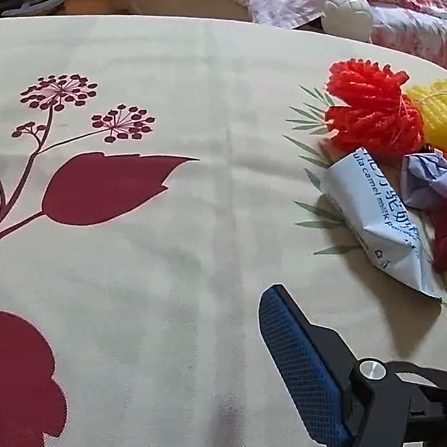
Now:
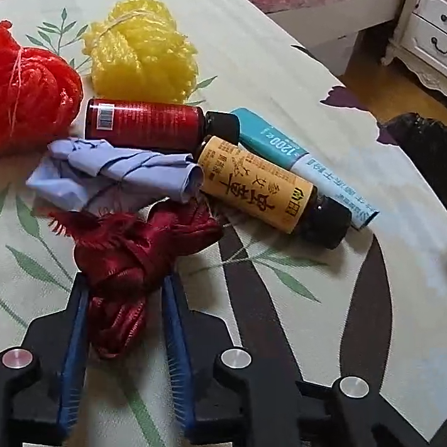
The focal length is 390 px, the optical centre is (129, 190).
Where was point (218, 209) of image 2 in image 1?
out of view
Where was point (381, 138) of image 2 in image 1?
out of view
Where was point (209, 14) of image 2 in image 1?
out of view
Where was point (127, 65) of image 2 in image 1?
out of view
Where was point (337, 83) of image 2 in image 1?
out of view
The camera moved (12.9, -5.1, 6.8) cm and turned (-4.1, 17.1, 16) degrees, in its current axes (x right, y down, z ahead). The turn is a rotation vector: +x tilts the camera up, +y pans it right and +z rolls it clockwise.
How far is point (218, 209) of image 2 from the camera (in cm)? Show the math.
In image 1: out of view, so can't triangulate
Estimated depth ≈ 16.1 cm
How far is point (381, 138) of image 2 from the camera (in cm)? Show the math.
In image 1: out of view, so can't triangulate
Estimated depth ≈ 20.6 cm
